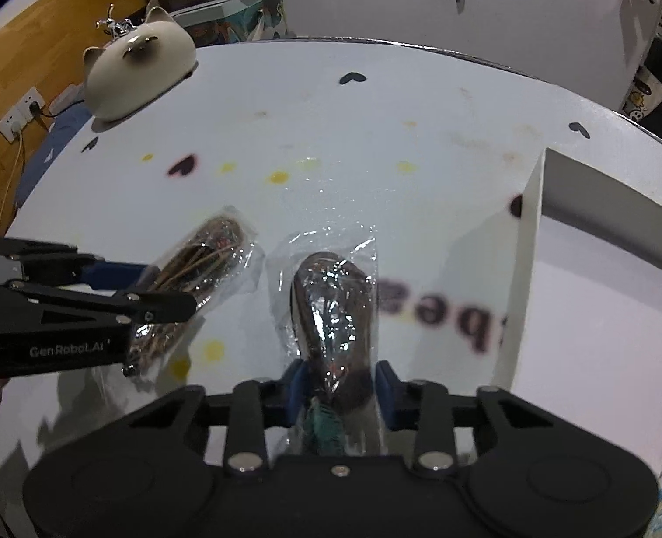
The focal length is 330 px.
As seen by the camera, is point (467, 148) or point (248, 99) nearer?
point (467, 148)

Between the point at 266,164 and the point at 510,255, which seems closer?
the point at 510,255

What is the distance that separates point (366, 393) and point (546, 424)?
0.267ft

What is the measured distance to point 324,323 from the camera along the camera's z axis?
141mm

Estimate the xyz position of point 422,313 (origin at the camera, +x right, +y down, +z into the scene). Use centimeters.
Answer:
(5.3, 2.6, 18.3)

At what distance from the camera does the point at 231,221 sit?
224 millimetres

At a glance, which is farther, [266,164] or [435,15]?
[435,15]

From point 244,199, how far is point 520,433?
0.756 ft

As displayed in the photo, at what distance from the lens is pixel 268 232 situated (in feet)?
0.726

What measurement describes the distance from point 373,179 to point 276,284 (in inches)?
4.15

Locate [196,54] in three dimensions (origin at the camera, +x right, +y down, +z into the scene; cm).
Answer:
(-22.5, -35.7, 41.8)

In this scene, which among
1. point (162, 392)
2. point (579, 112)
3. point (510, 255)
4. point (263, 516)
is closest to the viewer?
point (263, 516)

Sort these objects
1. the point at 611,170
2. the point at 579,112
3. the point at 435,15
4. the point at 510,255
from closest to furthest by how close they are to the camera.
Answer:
the point at 510,255
the point at 611,170
the point at 579,112
the point at 435,15

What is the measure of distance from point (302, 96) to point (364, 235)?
0.188 metres

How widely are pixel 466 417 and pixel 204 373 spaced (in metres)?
0.152

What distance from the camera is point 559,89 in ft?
0.965

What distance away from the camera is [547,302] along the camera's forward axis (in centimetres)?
17.3

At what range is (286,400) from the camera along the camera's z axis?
9.2cm

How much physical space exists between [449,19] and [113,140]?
928mm

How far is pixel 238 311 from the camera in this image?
195 millimetres

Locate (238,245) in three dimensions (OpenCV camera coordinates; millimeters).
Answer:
(-62, -16, 212)

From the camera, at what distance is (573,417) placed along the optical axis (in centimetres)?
13.6

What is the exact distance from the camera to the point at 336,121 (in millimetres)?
274
